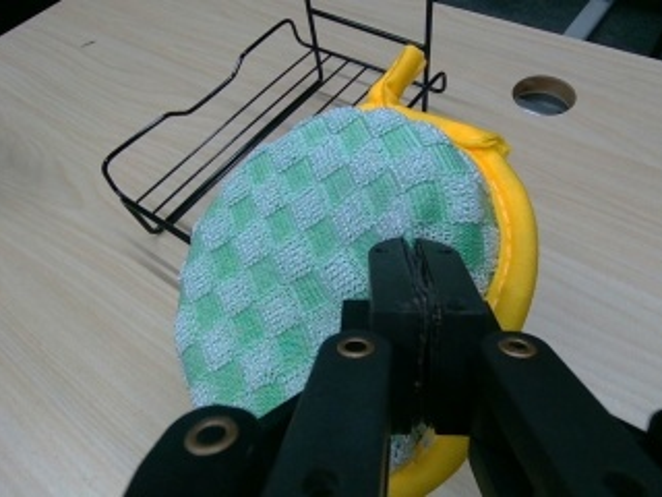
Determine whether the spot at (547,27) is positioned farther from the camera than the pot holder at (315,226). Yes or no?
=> Yes.
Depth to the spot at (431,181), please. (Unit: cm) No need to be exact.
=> Close to 12 centimetres.
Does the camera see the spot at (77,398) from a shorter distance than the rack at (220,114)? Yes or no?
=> Yes.
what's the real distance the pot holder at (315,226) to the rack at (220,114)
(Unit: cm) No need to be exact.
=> They're about 30 centimetres apart.
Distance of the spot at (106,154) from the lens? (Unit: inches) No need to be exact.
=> Roughly 16 inches from the viewpoint.
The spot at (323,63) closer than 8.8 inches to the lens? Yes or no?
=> No.
